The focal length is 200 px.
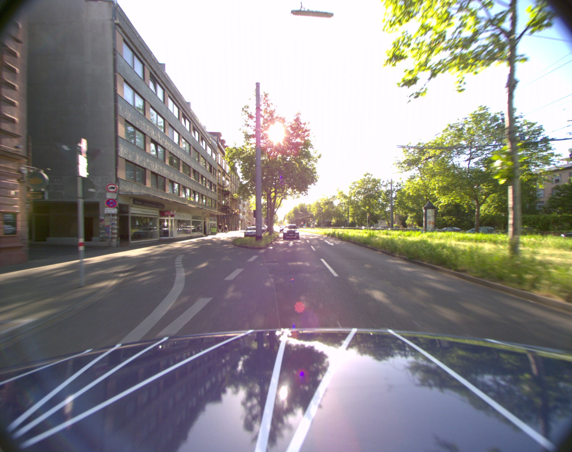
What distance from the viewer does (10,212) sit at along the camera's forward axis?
777 centimetres

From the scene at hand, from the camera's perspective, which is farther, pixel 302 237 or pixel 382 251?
pixel 302 237

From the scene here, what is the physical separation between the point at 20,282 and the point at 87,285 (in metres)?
2.25

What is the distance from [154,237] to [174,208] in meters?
4.25

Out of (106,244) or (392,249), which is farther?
(106,244)

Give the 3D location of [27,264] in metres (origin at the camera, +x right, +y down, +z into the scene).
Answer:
(-10.51, 1.47, 8.13)

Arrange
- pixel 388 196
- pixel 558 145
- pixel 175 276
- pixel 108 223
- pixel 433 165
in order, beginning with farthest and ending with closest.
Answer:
pixel 388 196 → pixel 433 165 → pixel 558 145 → pixel 108 223 → pixel 175 276

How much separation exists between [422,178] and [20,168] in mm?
42580

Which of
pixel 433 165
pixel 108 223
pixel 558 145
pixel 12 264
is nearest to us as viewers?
pixel 12 264

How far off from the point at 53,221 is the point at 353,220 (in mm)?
61134

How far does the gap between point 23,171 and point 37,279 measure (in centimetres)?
484

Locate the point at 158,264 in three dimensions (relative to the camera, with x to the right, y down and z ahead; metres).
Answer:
(-5.78, 1.61, 8.99)

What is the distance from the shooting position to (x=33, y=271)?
7.41 meters

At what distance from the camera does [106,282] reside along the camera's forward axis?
6.19m

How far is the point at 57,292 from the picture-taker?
5346mm

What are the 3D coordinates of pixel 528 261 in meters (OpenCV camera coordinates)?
(5.85, 0.81, 4.87)

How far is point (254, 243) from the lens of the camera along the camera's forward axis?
14.7 metres

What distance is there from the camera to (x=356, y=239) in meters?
14.8

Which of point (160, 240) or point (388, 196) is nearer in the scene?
point (160, 240)

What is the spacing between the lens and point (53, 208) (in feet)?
55.5

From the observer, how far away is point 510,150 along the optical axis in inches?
202

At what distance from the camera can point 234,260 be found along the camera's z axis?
31.3 feet

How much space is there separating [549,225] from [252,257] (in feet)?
152
